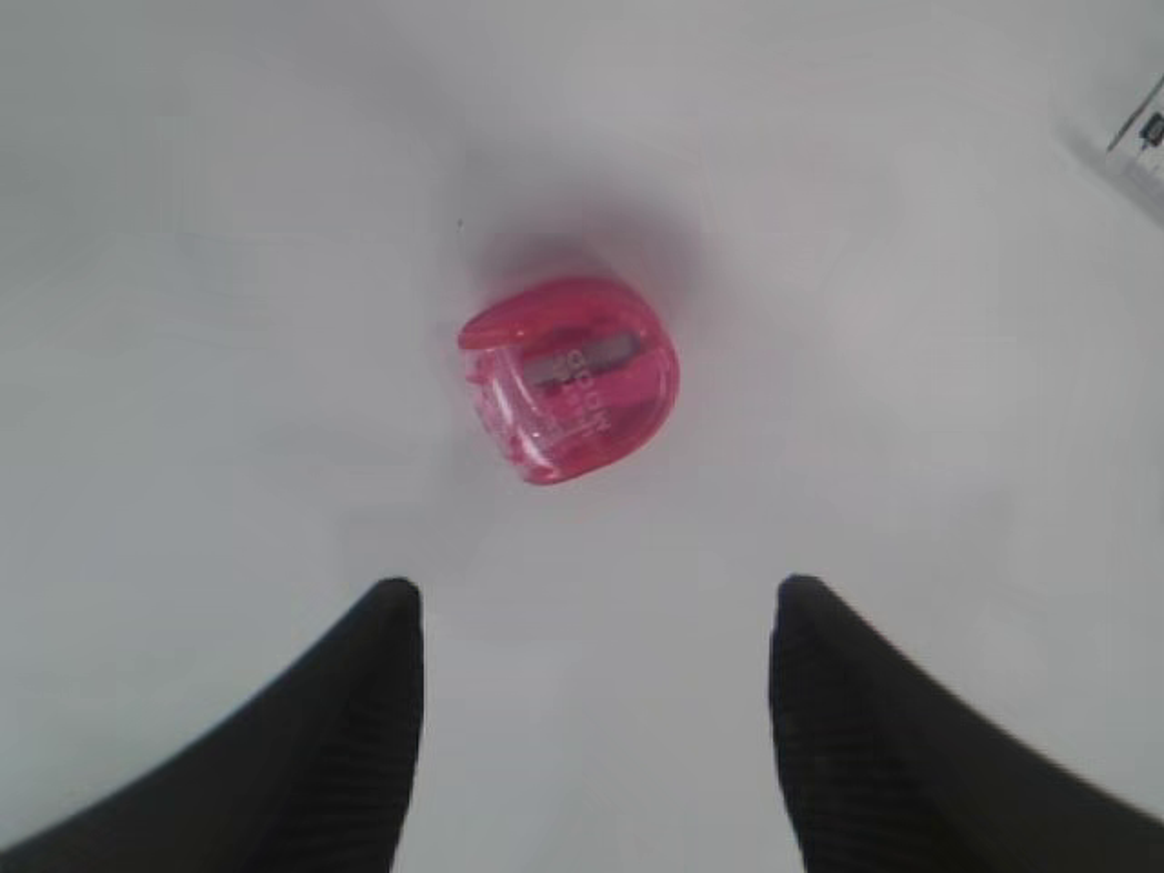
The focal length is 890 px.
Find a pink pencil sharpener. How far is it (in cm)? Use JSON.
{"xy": [571, 364], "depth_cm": 16.9}
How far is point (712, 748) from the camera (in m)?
0.232
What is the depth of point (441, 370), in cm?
18.5
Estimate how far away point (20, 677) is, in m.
0.202
